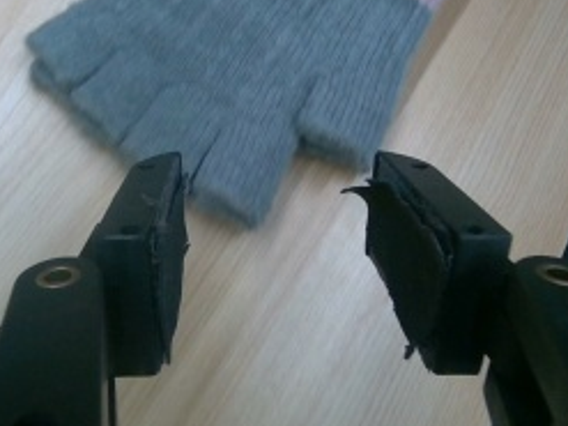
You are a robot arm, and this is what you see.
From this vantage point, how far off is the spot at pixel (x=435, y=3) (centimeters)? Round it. 20 cm
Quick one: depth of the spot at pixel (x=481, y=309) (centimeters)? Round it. 8 cm
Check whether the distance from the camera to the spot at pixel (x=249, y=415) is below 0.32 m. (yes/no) Yes
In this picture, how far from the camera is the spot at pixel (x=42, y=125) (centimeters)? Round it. 16 cm
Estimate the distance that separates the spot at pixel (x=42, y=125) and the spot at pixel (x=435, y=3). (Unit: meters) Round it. 0.15 m
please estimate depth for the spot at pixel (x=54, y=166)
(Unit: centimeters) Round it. 16 cm
